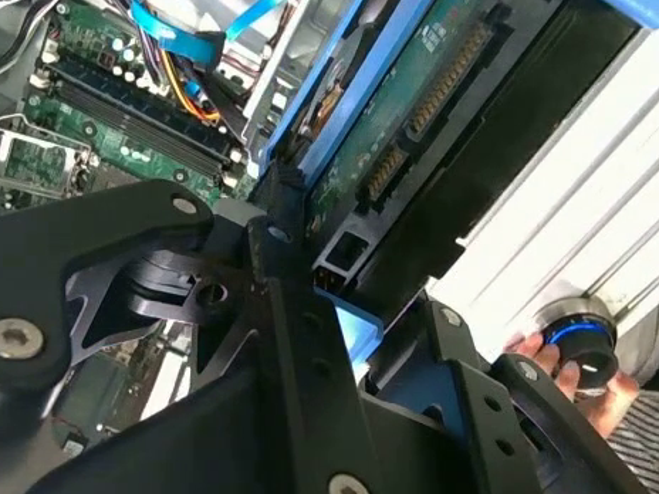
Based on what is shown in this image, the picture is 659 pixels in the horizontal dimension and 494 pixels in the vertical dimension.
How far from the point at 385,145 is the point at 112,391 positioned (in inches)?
15.82

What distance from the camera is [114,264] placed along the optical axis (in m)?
0.088

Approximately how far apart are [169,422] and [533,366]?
8.6cm

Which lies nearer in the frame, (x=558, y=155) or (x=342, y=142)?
(x=342, y=142)

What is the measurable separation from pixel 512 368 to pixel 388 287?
1.20 inches

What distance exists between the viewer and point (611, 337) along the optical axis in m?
0.487

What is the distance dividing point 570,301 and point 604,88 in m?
0.182

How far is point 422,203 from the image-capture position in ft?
0.380

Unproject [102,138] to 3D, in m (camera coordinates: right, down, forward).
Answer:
(-0.171, -0.082, 0.415)

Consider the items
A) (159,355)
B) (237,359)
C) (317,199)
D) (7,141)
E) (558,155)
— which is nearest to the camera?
(237,359)

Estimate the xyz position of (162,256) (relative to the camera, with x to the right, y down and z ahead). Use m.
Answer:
(-0.030, 0.002, 0.101)

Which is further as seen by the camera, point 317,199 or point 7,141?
point 7,141

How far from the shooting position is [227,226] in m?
0.117

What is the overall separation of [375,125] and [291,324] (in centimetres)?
5.4

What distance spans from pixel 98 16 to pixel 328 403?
383mm

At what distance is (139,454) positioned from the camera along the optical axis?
63mm

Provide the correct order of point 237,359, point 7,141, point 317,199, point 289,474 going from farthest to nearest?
point 7,141, point 317,199, point 237,359, point 289,474

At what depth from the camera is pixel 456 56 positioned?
10.4 cm

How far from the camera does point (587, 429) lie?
0.109 metres

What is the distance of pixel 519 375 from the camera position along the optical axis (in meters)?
0.118

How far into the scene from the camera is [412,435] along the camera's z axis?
87 mm

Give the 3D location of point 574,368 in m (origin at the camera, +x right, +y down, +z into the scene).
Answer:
(0.202, 0.100, 0.475)

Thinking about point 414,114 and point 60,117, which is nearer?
point 414,114
